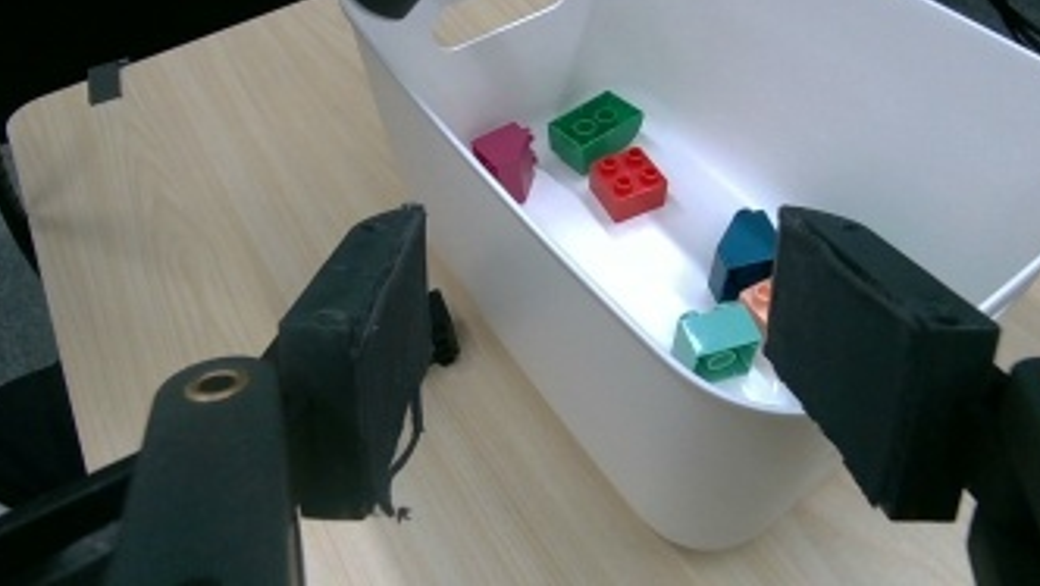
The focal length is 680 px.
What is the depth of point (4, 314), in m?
1.110
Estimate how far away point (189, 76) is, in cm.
48.9
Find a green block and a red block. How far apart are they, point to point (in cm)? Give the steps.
Green block: pixel (593, 130), depth: about 39.4 cm
Red block: pixel (628, 183), depth: about 37.0 cm
Difference across the image: about 3.6 cm
Depth difference = 39.4 - 37.0 = 2.4 cm
Distance = sqrt(difference across the image^2 + depth difference^2) = sqrt(3.6^2 + 2.4^2) = 4.3 cm
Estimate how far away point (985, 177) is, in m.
0.260
